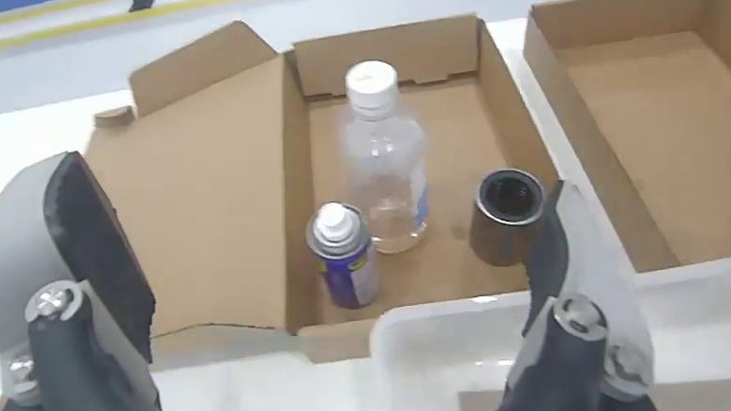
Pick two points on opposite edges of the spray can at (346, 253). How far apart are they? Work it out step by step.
Actual span ≈ 3.8 cm
Edge pixels: (319, 264), (371, 245)
Apparent span = √((371 - 319)² + (264 - 245)²) = 55 px
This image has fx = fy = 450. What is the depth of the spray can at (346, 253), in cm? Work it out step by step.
Depth = focal length · actual span / apparent span = 450 · 3.8 / 55 = 31.1 cm
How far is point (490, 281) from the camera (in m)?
0.369
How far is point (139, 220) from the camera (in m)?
0.439
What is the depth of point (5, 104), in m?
2.126
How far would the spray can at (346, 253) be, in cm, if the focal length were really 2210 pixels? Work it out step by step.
Depth = focal length · actual span / apparent span = 2210 · 3.8 / 55 = 152.7 cm
